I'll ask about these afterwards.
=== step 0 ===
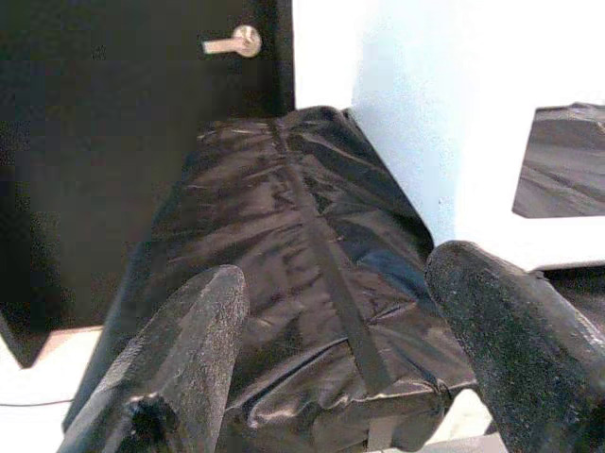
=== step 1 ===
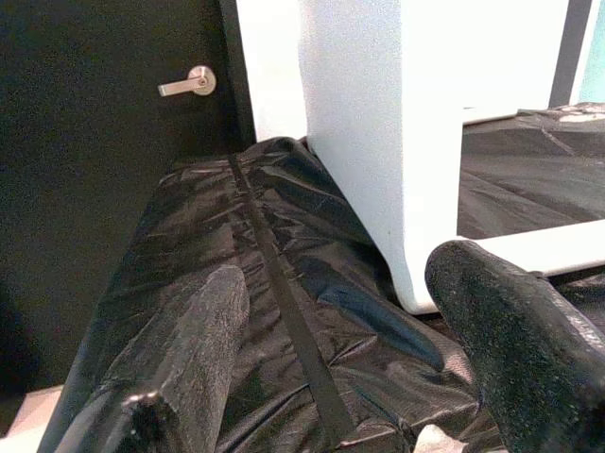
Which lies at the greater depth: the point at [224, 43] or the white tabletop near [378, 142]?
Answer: the point at [224, 43]
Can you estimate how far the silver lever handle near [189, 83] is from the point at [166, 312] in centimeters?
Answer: 87.7 cm
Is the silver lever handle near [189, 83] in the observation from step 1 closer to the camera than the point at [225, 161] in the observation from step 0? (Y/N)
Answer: N
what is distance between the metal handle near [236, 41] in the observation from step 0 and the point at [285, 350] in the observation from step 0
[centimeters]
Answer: 77.8 cm
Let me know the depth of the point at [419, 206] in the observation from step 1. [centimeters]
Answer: 27.2 cm
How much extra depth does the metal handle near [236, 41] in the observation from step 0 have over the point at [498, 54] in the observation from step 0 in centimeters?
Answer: 60.3 cm
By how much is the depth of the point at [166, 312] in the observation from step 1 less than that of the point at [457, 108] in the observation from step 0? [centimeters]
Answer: 20.6 cm
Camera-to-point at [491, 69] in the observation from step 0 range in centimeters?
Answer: 23.8 cm
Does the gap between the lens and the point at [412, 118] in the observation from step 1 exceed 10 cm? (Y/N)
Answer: Y
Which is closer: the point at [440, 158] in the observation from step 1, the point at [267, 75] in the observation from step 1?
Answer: the point at [440, 158] in the observation from step 1
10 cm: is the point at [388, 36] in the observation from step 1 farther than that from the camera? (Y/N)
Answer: Y
